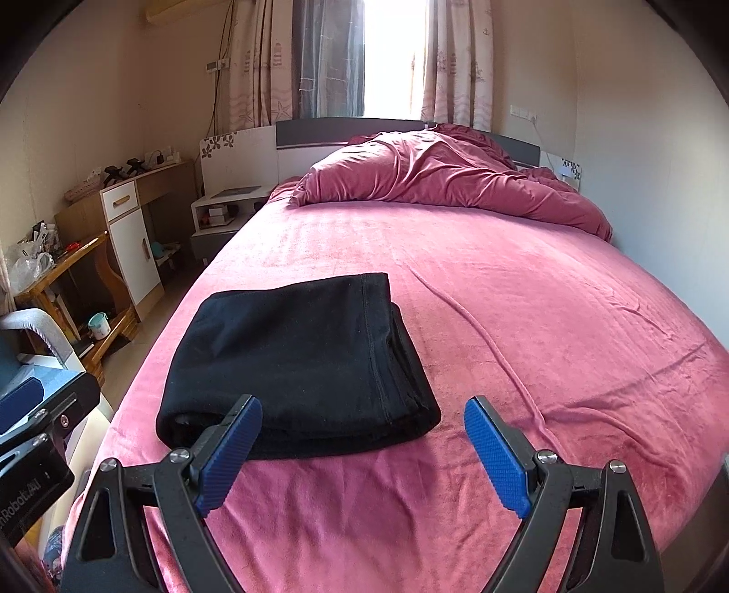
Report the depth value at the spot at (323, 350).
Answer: 29.1cm
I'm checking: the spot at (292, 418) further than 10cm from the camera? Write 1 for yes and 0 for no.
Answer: 1
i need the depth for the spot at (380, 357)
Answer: 26.5cm
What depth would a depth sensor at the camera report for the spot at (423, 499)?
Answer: 21.3cm
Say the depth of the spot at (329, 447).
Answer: 24.3cm
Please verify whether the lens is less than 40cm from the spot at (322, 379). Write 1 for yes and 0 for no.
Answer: 1
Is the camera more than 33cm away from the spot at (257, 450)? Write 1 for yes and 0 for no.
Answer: 0
